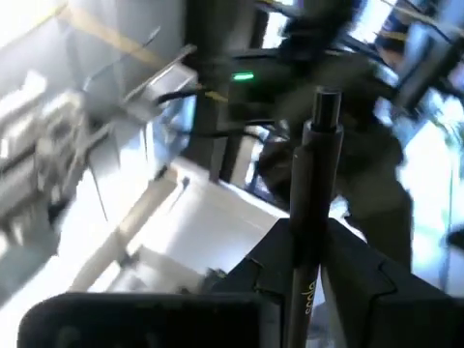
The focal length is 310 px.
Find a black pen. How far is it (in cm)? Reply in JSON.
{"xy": [305, 184], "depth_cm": 9.1}
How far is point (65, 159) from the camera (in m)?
2.894
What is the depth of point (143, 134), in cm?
368.3
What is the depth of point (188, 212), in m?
4.691
